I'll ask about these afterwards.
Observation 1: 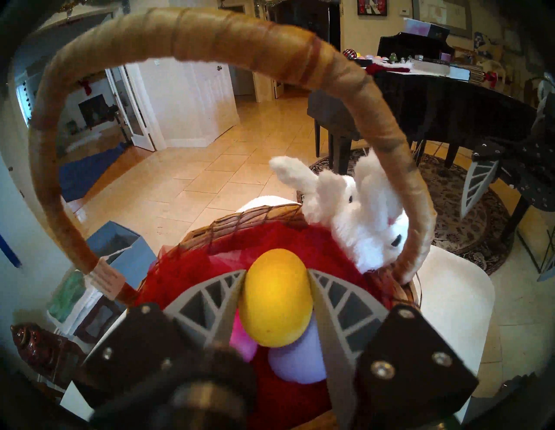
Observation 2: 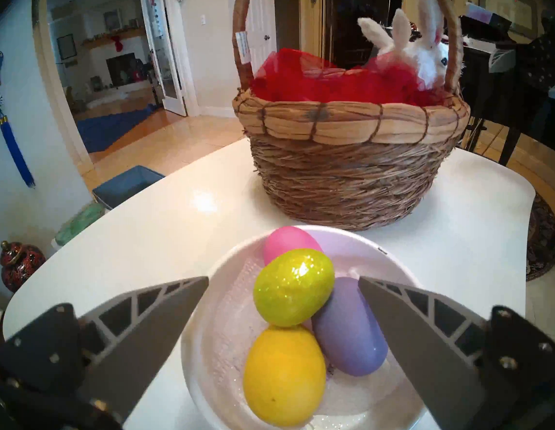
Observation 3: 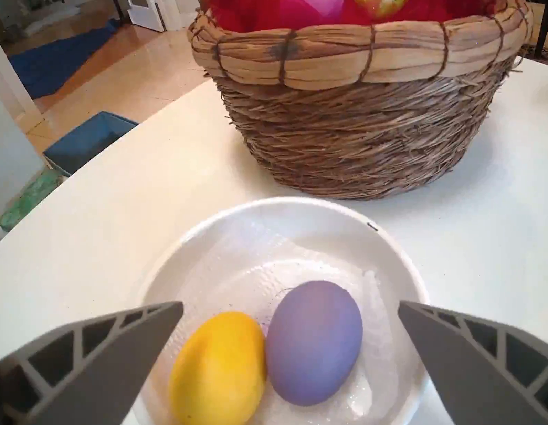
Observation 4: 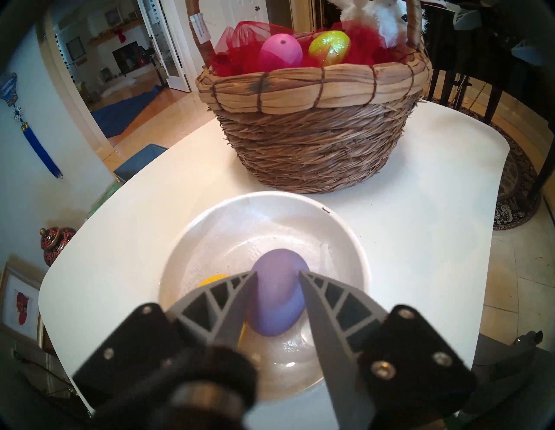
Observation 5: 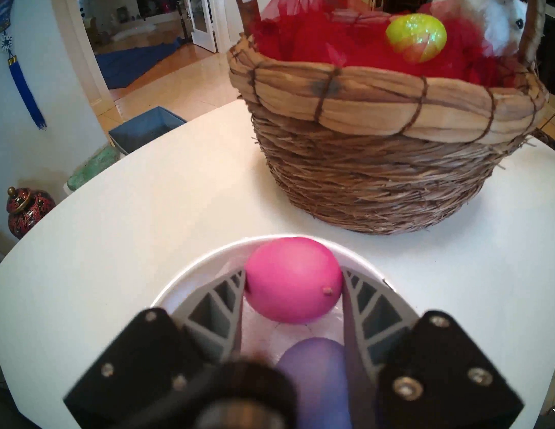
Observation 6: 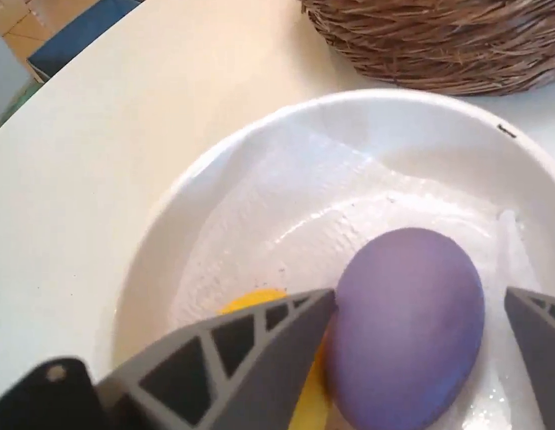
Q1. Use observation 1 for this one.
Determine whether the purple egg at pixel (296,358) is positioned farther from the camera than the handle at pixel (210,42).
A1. yep

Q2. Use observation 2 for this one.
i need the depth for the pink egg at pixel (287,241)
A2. 0.5 ft

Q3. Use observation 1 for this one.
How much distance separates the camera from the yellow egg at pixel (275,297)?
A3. 0.3 ft

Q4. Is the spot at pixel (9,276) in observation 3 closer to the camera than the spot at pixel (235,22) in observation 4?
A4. yep

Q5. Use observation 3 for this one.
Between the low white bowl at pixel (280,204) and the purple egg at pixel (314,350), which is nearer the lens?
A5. the purple egg

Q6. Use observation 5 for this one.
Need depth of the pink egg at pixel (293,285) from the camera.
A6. 0.4 ft

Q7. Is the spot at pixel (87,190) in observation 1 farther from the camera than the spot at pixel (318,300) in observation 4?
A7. yep

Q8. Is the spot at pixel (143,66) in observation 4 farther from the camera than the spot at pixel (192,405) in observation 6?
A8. yep

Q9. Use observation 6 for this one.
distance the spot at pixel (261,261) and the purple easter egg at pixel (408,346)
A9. 0.3 ft

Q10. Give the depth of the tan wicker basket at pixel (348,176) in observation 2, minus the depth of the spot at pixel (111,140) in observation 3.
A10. -4.3 ft

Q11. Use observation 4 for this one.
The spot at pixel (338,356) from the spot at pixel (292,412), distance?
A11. 0.3 ft

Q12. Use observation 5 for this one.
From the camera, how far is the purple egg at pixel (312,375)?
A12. 0.3 ft

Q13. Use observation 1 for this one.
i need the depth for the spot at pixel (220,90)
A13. 9.6 ft

